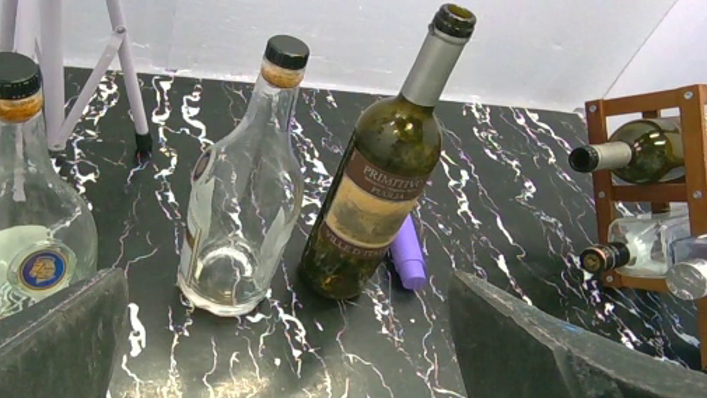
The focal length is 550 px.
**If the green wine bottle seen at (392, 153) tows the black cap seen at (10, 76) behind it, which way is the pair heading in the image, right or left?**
right

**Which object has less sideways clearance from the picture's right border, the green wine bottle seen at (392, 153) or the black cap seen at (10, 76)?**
the green wine bottle

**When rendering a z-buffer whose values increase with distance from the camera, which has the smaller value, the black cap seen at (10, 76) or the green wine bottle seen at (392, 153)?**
the black cap

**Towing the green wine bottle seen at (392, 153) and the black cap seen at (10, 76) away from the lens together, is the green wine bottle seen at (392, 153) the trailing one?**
no

